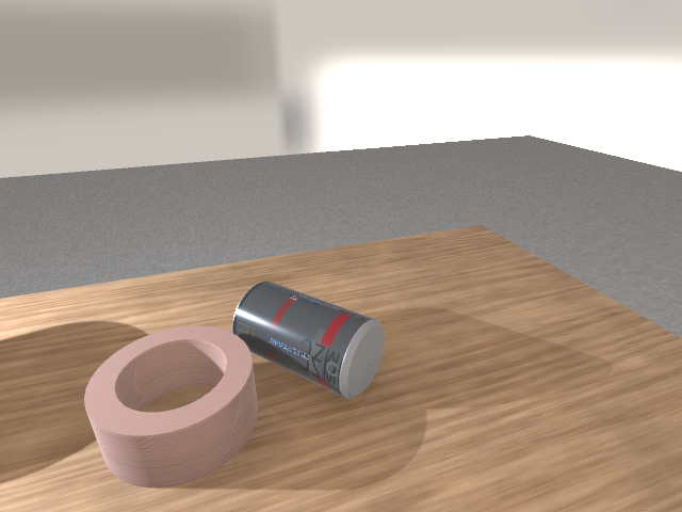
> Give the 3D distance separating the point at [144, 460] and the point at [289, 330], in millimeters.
130 millimetres
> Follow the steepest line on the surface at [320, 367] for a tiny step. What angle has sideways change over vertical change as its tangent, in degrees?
9°
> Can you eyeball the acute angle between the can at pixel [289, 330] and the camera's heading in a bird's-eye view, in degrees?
56°
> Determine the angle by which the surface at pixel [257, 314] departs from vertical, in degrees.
44°
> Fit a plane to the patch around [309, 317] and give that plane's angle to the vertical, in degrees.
69°
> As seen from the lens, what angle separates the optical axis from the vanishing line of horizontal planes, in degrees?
26°
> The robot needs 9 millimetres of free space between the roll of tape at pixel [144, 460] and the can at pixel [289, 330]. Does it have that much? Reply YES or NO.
YES
